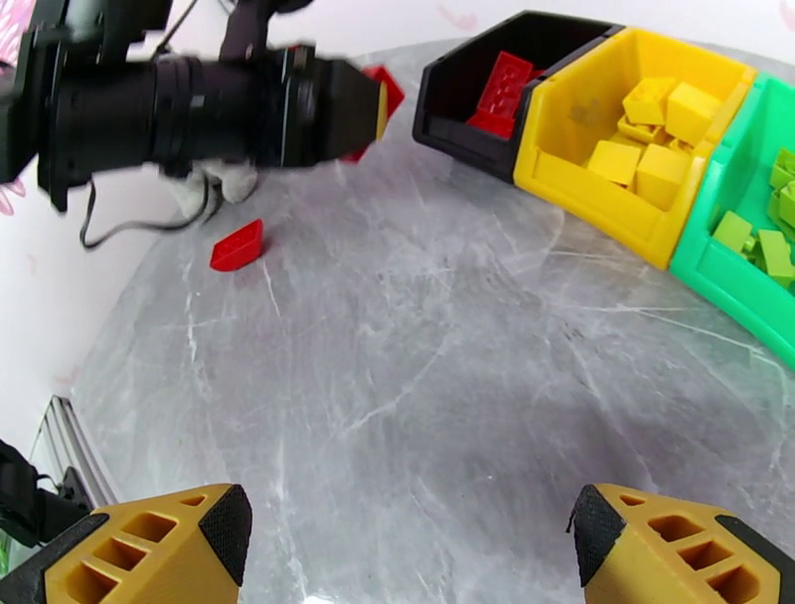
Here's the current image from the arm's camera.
Is the yellow container at pixel x=575, y=111 positioned less than 17 cm from the arm's fingertips? Reply YES or NO.
=> NO
How far ahead of your fingertips is the green container at pixel x=694, y=267, counting only the way the gripper faces? In cm, please.
=> 10.5 cm
Tell me the end-effector-frame translation to the black bin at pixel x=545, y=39. In cm, please.
=> Right: 13.1 cm, up: 16.4 cm, forward: 35.2 cm
To aim at the green container at pixel x=694, y=267, where should the TCP go, across and up or down? In cm, please.
=> Right: 14.3 cm, up: 2.2 cm
